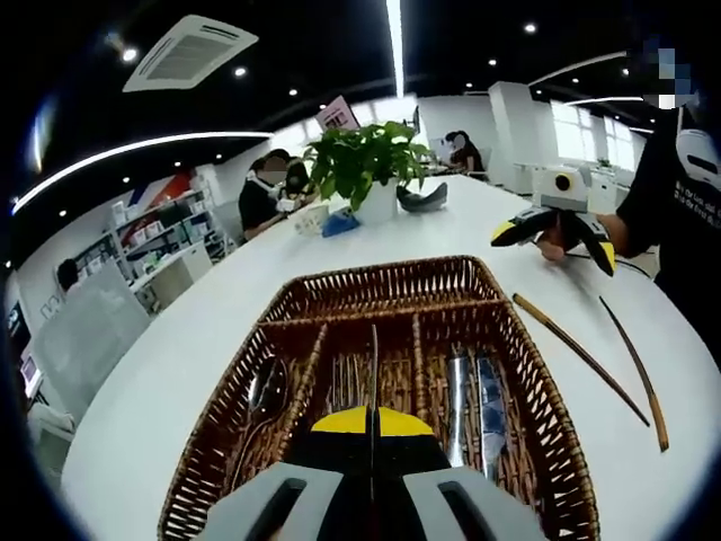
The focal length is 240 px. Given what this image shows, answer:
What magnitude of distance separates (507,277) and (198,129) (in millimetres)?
4449

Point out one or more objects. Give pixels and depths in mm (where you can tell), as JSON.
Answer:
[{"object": "white worktop", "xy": [147, 395]}, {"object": "brown wicker tray", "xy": [338, 295], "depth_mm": 305}, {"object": "thin upright knife", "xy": [374, 372]}]

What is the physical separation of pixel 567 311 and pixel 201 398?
0.450 metres

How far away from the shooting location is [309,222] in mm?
712

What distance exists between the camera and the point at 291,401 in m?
0.188

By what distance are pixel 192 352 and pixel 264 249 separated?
1.628 feet

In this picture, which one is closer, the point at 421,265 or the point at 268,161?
the point at 421,265

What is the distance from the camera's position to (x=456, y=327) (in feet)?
0.667

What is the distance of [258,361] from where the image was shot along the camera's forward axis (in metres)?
0.215

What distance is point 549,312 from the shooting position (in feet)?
0.719

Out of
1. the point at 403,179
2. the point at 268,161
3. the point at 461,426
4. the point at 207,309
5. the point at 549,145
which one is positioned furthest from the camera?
the point at 549,145

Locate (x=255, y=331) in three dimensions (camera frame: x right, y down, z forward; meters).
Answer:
(-0.122, 0.043, 0.224)

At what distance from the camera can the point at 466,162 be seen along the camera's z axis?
2.734 metres

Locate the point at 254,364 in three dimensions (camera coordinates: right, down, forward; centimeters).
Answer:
(-11.8, 7.3, 20.8)

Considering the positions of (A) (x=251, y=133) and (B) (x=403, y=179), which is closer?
(B) (x=403, y=179)

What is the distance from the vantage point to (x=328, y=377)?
0.654ft

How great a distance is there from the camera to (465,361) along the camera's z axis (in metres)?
0.192

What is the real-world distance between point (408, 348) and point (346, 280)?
122mm
